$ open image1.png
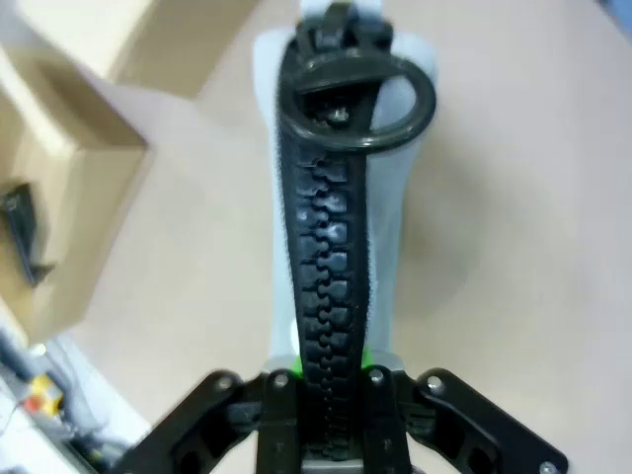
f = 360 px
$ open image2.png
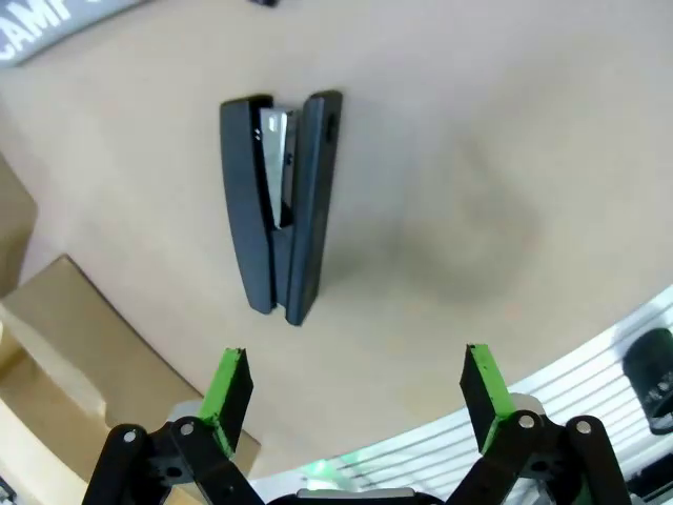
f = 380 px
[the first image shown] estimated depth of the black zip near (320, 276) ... 0.092 meters
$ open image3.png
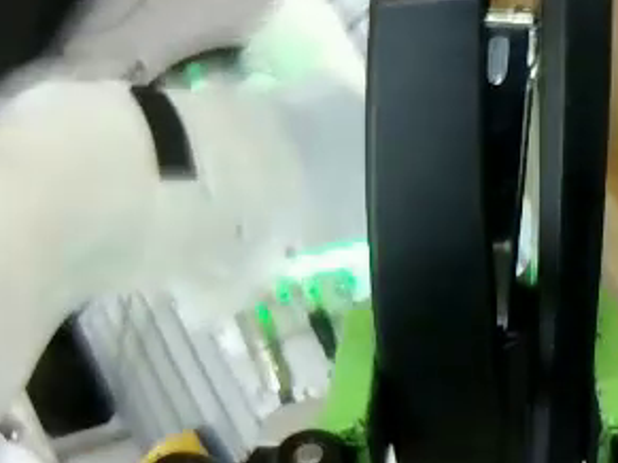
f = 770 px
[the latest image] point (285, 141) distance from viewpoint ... 0.458 meters
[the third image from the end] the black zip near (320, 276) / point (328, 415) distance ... 0.045 meters
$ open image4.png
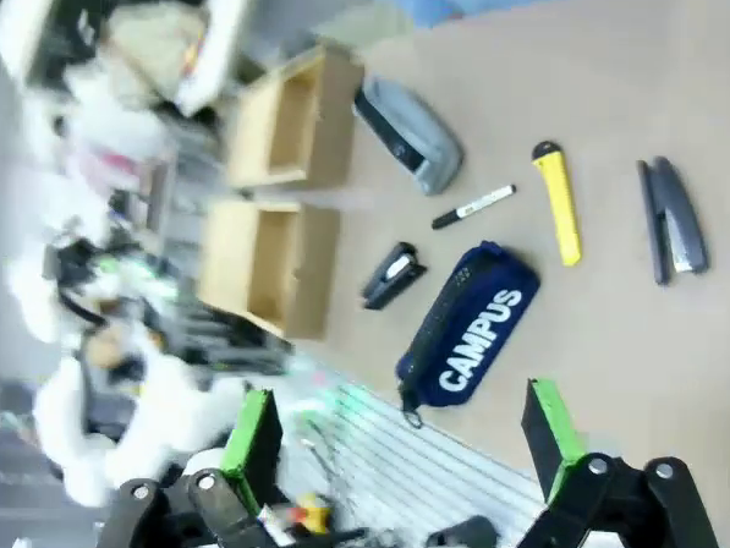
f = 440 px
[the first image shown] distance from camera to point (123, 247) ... 0.302 meters
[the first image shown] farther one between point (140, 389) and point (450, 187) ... point (140, 389)
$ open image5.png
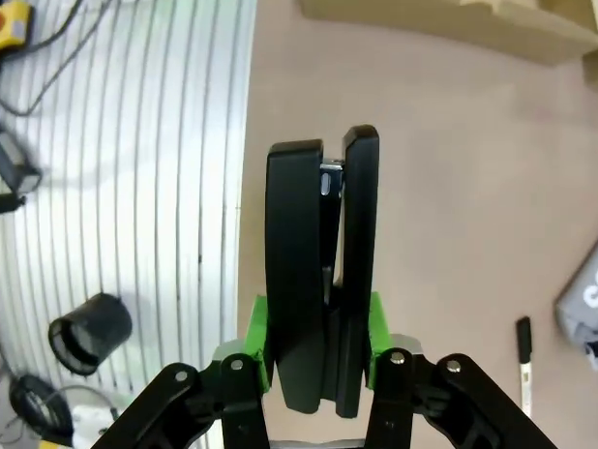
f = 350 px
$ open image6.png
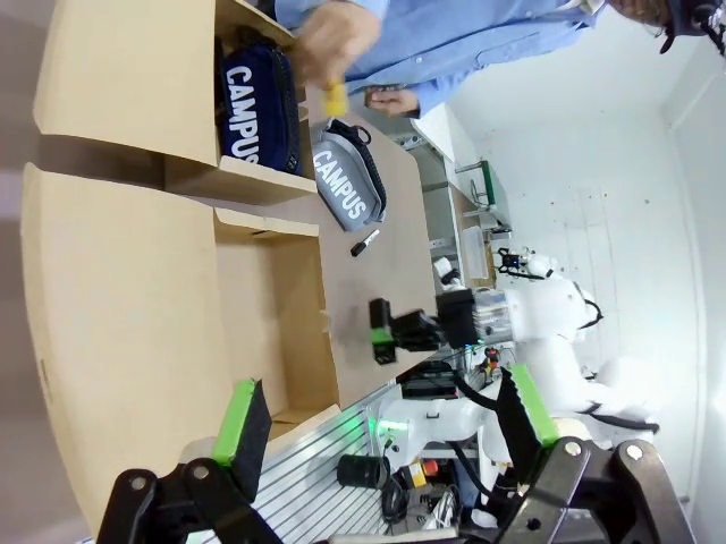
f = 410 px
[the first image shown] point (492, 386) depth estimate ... 0.244 meters
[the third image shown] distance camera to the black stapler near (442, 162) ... 0.110 meters
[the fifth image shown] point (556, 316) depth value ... 0.285 meters
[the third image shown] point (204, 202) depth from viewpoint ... 0.400 meters
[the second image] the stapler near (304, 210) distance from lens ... 0.183 meters
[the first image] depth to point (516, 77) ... 0.193 meters
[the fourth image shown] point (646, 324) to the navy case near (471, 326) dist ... 0.196 meters
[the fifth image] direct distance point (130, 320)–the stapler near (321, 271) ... 0.430 meters
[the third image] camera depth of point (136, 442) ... 0.711 meters
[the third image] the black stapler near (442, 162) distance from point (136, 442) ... 0.663 meters
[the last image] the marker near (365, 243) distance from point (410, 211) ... 0.341 meters
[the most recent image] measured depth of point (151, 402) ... 0.241 meters
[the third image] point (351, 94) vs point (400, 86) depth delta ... 0.397 meters
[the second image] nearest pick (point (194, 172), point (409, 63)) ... point (409, 63)
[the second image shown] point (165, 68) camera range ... 0.185 meters
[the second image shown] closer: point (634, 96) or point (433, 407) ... point (634, 96)
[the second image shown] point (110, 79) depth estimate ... 0.193 meters
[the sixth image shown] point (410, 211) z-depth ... 1.117 meters
